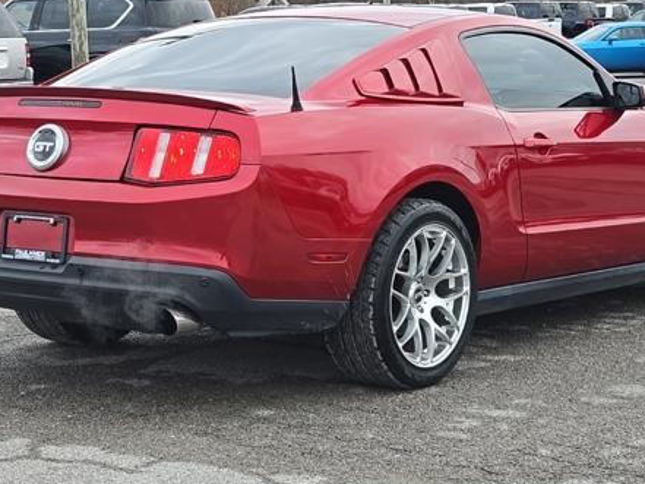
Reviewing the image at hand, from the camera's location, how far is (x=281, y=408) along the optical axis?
17.3 feet

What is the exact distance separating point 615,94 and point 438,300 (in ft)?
5.46

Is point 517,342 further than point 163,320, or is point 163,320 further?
point 517,342

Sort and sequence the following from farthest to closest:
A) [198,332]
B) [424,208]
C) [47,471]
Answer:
[198,332], [424,208], [47,471]

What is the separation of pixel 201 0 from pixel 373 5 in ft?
53.1

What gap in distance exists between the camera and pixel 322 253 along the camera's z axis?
5147 mm

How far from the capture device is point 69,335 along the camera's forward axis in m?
6.33

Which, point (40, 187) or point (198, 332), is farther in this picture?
point (198, 332)

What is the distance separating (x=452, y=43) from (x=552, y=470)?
2.15 metres

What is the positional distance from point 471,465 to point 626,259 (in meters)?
2.43

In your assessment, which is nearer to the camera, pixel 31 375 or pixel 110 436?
pixel 110 436

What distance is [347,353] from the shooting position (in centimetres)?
539

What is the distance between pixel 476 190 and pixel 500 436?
48.8 inches

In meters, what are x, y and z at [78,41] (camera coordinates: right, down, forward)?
(-3.37, -2.77, 20.50)

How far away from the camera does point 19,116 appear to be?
538 cm

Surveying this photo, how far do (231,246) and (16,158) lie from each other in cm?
94

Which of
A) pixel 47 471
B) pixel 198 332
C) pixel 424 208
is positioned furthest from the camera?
pixel 198 332

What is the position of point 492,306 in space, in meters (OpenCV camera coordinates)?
(0.68, 0.26, 5.97)

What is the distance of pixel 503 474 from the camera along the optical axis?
4455mm

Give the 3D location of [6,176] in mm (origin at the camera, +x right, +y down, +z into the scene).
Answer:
(-1134, -236, 5341)

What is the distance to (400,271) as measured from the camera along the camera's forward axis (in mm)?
5472

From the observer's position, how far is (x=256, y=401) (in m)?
5.38

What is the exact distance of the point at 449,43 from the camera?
6.01 meters
